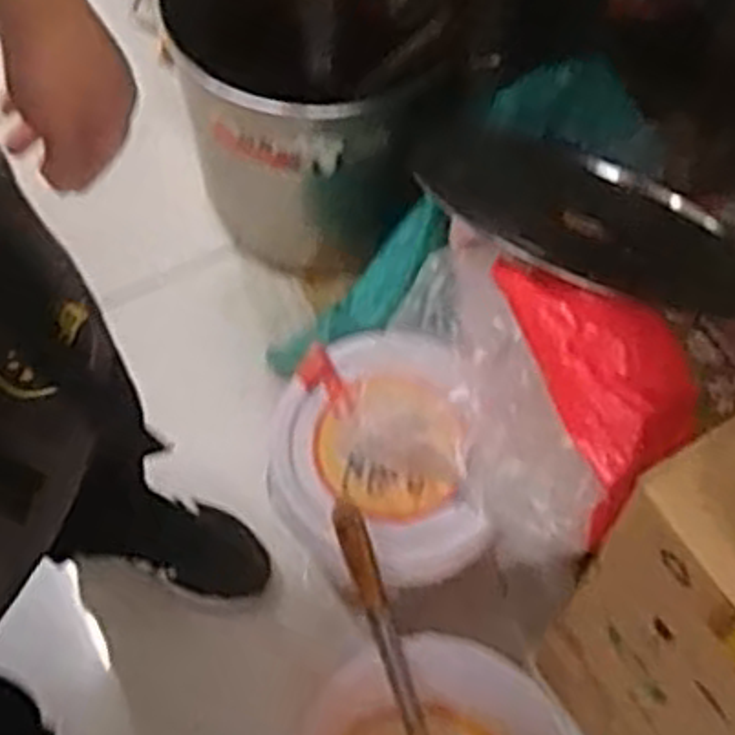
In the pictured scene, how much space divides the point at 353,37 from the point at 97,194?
385 mm

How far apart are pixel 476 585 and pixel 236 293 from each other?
1.484ft

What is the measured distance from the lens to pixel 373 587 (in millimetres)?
950

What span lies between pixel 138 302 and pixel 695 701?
0.799 meters

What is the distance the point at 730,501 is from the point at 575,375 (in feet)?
0.768

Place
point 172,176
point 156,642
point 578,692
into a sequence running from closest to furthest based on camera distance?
1. point 578,692
2. point 156,642
3. point 172,176

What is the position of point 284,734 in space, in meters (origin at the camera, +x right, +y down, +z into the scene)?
(-0.086, 0.370, 1.164)

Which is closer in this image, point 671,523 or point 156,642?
point 671,523

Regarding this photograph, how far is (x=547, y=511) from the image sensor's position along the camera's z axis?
0.865m

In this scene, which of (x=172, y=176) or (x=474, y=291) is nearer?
(x=474, y=291)

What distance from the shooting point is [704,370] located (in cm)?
90.1

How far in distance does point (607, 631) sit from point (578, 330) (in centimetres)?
23.6

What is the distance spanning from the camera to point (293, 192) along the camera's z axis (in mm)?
1421

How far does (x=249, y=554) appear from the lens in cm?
121.7

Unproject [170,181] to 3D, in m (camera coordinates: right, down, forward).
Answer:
(-0.258, -0.244, 1.423)

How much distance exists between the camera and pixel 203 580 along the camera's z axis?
1.198 metres

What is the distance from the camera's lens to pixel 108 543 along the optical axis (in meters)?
1.158

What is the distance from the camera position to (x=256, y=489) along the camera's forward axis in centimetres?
124.9

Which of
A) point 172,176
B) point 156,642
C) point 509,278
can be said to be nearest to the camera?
point 509,278

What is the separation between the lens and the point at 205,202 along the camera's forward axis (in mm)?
1423

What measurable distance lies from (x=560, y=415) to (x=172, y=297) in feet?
2.078

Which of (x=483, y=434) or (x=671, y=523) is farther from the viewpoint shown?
(x=483, y=434)

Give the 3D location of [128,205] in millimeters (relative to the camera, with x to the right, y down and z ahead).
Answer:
(-308, -209, 1403)
